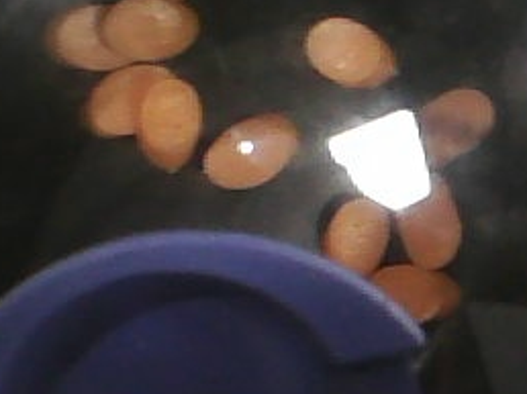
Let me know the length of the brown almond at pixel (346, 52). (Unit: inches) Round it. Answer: around 1 inch
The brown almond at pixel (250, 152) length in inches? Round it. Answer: around 1 inch
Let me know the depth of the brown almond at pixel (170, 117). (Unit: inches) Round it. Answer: around 10 inches
